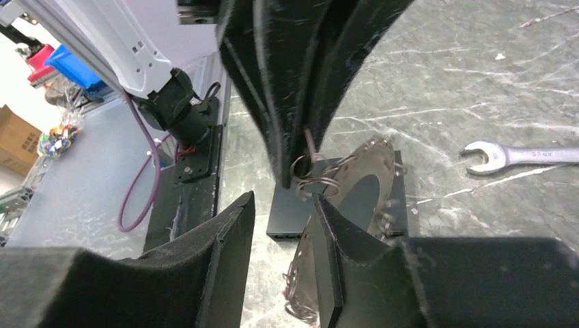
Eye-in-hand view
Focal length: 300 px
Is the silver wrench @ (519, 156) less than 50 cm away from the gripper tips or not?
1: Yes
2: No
1
